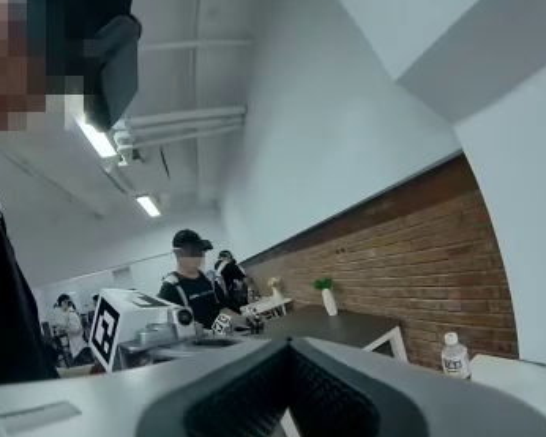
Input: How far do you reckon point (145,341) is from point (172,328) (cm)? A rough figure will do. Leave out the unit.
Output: 3
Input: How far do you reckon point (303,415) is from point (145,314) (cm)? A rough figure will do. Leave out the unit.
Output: 18
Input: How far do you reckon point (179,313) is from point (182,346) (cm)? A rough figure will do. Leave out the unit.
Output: 4
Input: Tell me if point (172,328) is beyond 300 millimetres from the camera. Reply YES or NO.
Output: NO
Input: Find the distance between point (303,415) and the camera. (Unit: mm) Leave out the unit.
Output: 83
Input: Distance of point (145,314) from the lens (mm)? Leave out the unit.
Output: 209
